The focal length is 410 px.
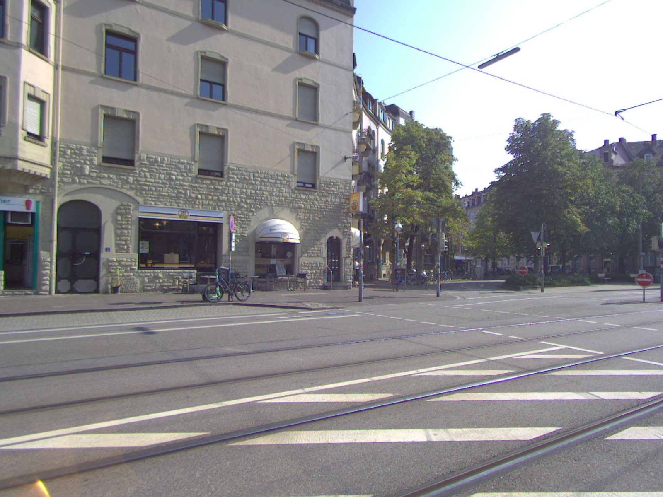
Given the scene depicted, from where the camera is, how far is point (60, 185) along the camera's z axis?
1589 cm

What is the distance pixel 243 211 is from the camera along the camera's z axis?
19.7 metres

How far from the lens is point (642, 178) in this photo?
4236 cm

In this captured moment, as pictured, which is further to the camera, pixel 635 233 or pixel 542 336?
pixel 635 233

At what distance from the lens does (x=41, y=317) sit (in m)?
11.3

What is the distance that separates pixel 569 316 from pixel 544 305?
10.4 feet

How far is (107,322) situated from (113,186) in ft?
26.7

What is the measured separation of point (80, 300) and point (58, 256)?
346 cm

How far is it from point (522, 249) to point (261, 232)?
23878 millimetres

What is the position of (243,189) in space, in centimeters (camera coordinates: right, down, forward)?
(-425, -272, 1978)

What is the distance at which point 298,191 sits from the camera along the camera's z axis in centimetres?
2132

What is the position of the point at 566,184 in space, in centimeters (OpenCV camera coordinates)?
(1801, -471, 3113)

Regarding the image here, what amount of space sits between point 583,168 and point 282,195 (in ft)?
78.8

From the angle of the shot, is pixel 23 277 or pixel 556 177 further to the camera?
pixel 556 177

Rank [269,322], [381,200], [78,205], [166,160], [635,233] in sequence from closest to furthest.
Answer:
[269,322] < [78,205] < [166,160] < [381,200] < [635,233]

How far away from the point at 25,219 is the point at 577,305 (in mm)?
20284

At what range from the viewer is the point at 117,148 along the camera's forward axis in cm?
1712

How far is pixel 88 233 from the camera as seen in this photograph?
1656cm

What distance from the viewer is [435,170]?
123 feet

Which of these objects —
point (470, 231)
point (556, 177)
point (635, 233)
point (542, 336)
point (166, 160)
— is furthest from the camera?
point (470, 231)

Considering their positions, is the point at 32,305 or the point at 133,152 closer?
the point at 32,305

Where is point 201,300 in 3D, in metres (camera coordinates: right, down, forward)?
(-4.65, 1.78, 14.66)

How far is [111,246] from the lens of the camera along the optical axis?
54.9 ft
